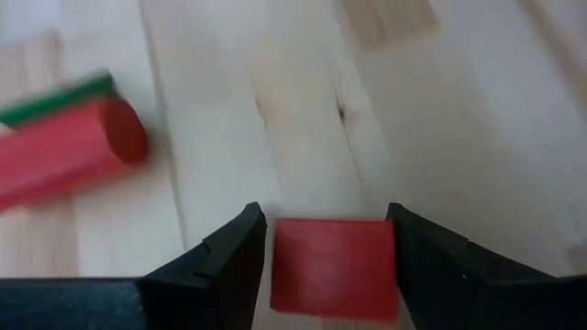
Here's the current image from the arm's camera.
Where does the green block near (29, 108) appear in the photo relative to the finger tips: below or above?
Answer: above
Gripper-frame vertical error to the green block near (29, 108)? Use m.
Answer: 0.038 up
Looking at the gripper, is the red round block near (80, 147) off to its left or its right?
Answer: left
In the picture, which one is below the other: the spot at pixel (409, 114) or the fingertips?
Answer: the fingertips
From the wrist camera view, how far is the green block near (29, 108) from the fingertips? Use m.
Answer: 0.122
